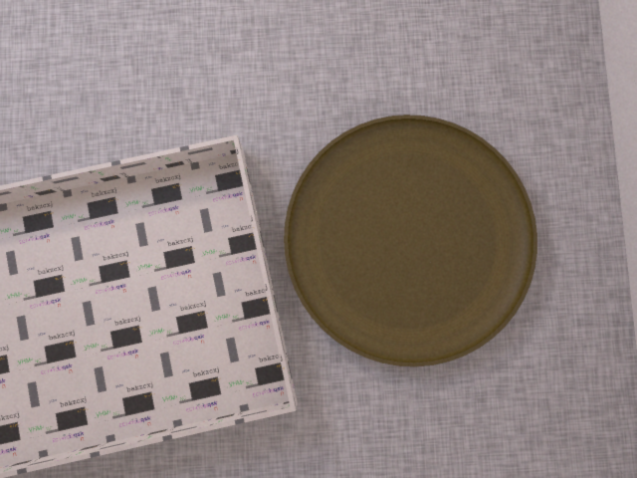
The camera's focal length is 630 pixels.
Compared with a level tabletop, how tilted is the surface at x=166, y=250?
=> 0 degrees.
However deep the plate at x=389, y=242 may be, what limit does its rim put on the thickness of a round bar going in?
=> 207 mm.
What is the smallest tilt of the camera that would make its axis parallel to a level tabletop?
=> 83 degrees.
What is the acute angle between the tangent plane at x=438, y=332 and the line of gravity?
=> 75 degrees.
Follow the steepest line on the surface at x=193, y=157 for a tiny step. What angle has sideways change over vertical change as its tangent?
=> 1 degree.
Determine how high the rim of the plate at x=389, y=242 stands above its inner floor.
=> 16 mm.
